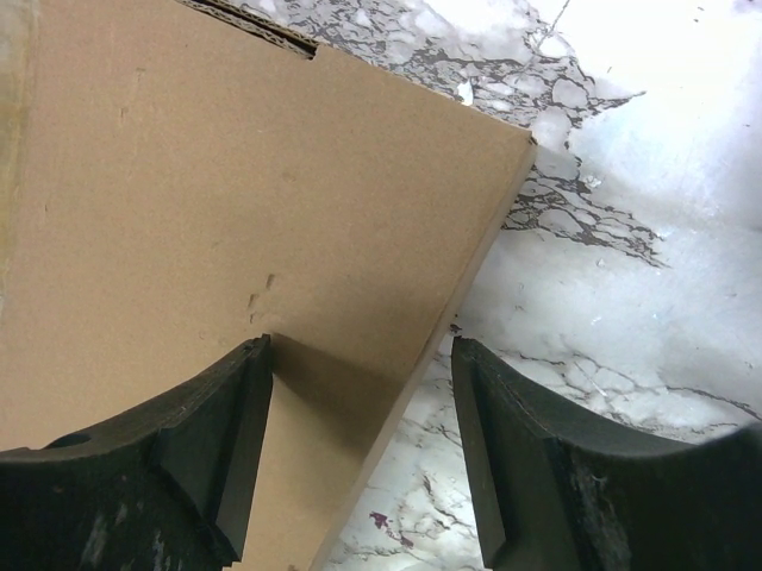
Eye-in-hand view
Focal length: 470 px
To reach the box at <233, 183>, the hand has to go left.
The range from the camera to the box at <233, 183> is 0.139 metres.
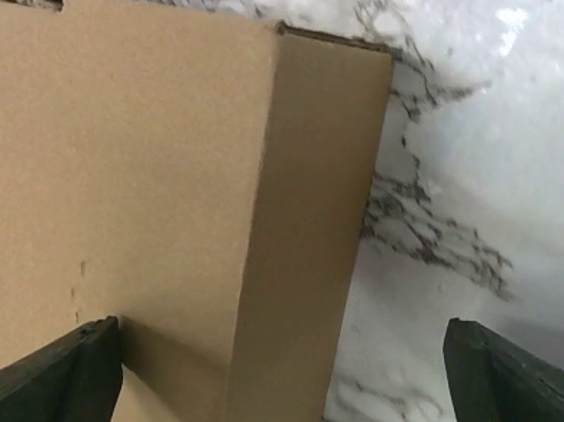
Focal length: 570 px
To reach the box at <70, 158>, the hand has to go left.
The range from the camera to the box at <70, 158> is 0.142 metres.
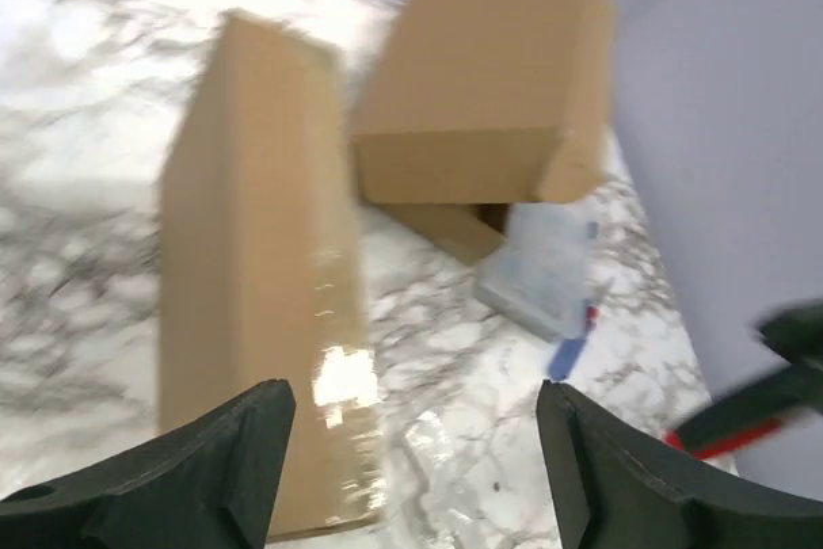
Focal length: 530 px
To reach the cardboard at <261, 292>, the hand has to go left.
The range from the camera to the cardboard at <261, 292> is 0.235 metres.
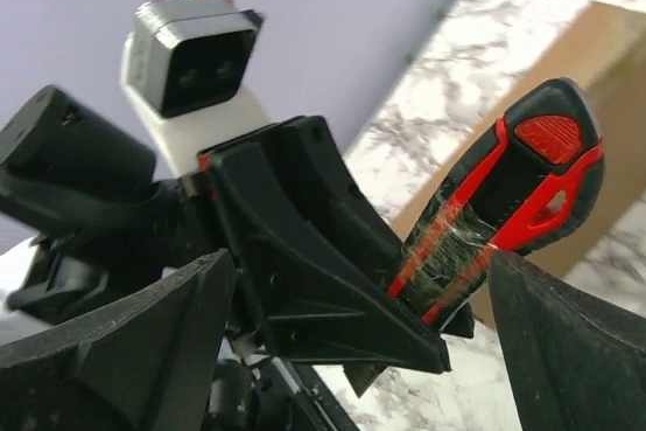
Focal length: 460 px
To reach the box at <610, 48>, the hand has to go right.
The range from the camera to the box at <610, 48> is 0.331 metres.
